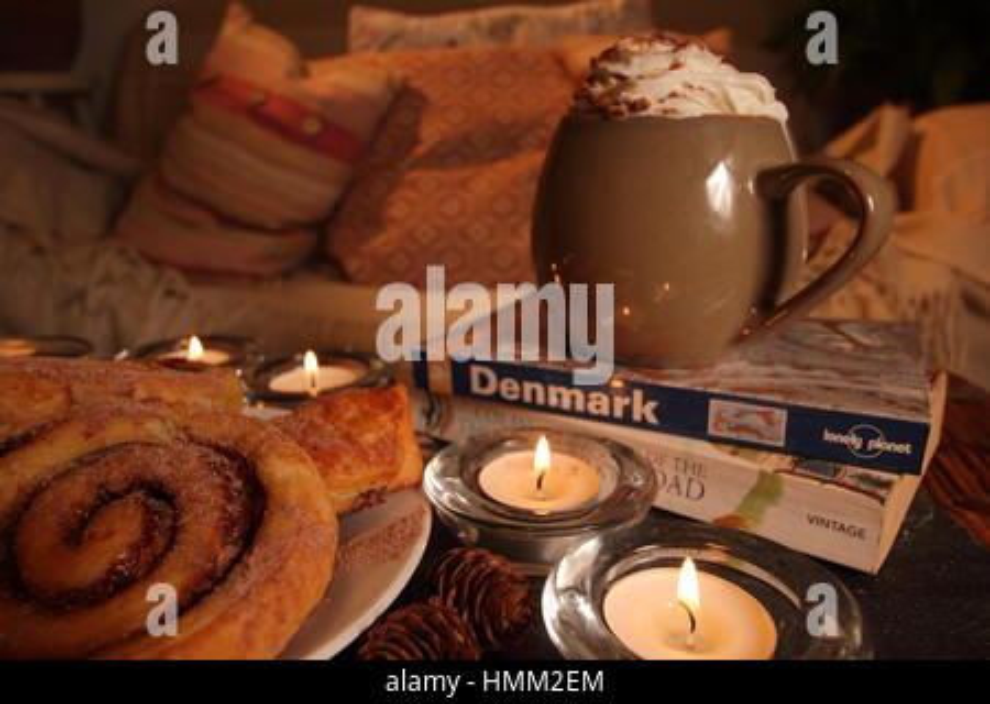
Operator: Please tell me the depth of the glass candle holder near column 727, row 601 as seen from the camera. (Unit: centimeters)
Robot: 30.6 cm
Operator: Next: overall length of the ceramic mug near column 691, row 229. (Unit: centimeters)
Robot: 13.0 cm
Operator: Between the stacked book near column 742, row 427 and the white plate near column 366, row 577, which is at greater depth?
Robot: The stacked book
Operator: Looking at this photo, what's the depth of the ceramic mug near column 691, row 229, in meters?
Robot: 0.373 m
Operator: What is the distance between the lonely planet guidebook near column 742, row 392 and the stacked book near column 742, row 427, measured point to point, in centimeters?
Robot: 1.3 cm
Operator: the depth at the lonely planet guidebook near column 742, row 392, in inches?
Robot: 14.7 in
